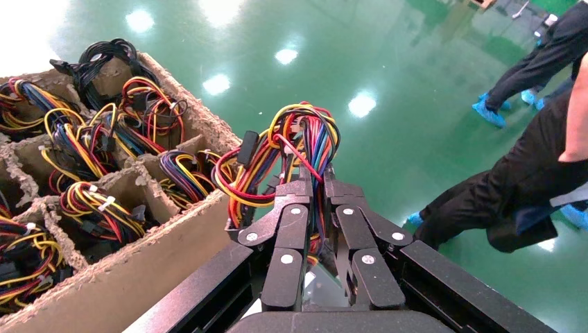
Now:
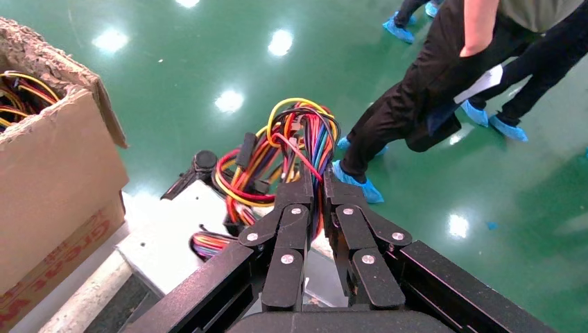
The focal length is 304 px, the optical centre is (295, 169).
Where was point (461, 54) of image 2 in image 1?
[560, 158]
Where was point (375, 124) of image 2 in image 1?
[454, 208]
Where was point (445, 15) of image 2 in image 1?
[546, 117]
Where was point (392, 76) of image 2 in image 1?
[477, 157]
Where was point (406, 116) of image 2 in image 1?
[490, 208]
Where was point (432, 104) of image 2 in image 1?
[521, 201]
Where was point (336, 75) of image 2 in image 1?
[417, 147]
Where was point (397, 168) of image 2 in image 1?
[470, 255]
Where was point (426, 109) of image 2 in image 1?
[513, 205]
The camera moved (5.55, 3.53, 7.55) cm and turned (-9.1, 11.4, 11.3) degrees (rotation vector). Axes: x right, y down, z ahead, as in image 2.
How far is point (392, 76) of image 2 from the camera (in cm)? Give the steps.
In image 1: (477, 157)
Lens distortion: small
With the camera's turn undone = (477, 157) rotated by (9.1, -11.4, -11.3) degrees = (397, 84)
Disparity in y = 84 - 76 = 8 px, too small to triangulate
Estimated depth ≈ 213.3 cm
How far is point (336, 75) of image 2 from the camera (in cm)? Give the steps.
In image 1: (417, 147)
Lens distortion: small
With the camera's turn undone = (417, 147) rotated by (9.1, -11.4, -11.3) degrees = (343, 83)
Disparity in y = 83 - 75 = 8 px, too small to triangulate
Estimated depth ≈ 192.5 cm
